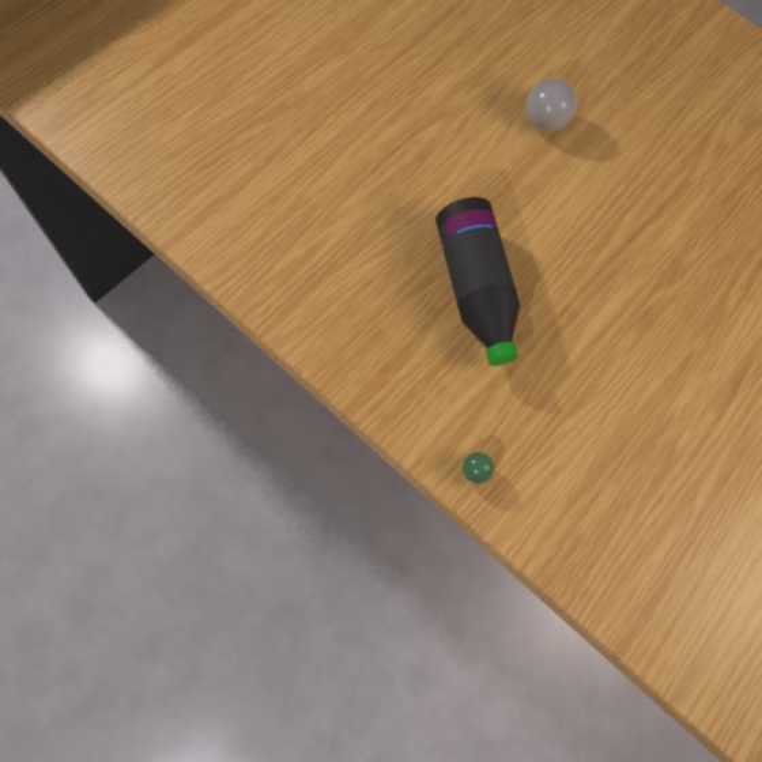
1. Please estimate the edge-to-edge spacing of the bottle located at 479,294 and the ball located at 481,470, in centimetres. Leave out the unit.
8.8
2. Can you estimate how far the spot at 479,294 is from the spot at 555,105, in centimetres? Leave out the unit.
26.1
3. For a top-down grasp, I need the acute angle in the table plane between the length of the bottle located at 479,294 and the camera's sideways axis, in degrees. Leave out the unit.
78
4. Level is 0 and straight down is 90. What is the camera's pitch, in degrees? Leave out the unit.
70
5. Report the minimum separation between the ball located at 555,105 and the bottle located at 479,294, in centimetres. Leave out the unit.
13.8
